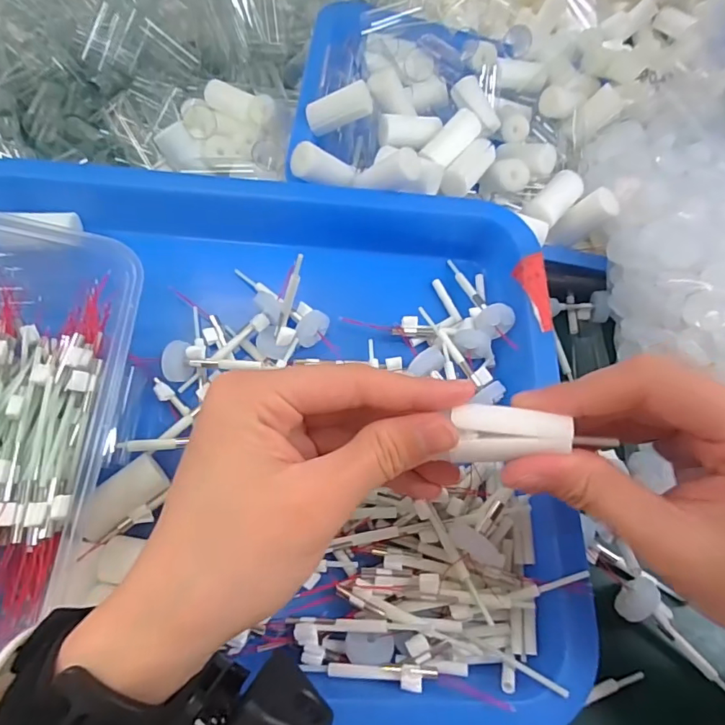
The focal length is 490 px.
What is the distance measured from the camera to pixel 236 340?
0.883 feet

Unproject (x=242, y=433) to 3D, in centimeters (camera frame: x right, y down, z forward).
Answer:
(-3.7, 2.2, 15.1)

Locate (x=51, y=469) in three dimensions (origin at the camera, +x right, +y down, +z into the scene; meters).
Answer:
(-0.125, 0.043, 0.199)

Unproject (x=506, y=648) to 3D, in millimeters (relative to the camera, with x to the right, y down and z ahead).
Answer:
(63, 125, 215)

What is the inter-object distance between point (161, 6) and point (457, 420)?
1.467ft

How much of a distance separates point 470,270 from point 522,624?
0.194 metres

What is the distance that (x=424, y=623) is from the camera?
210 mm

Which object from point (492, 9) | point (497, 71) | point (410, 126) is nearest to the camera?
point (410, 126)

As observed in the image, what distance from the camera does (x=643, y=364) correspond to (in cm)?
15.3

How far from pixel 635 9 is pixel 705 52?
0.274ft

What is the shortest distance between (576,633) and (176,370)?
0.216 m

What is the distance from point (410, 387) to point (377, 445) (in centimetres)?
2.2

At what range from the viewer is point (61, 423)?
20.7cm

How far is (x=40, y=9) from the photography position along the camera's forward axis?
0.408 metres

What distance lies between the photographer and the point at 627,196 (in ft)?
0.978

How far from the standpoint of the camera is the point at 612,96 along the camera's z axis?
364mm

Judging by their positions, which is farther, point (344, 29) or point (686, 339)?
point (344, 29)

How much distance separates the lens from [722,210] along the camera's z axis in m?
0.266

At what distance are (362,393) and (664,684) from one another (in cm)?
19.6

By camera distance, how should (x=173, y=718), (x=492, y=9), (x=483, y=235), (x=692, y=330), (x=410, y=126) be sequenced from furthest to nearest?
(x=492, y=9) > (x=410, y=126) > (x=483, y=235) > (x=692, y=330) > (x=173, y=718)

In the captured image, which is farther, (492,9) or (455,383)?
(492,9)

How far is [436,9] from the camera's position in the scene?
18.92 inches

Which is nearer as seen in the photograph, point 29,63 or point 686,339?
point 686,339
